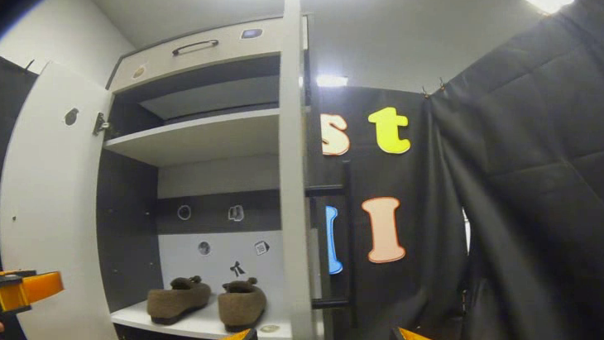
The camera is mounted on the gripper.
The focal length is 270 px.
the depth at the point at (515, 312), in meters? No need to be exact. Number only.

0.52

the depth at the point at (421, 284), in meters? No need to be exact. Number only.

0.96

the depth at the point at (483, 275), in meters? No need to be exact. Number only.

0.77

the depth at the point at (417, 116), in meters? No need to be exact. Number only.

1.21

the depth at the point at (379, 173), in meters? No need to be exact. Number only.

1.13

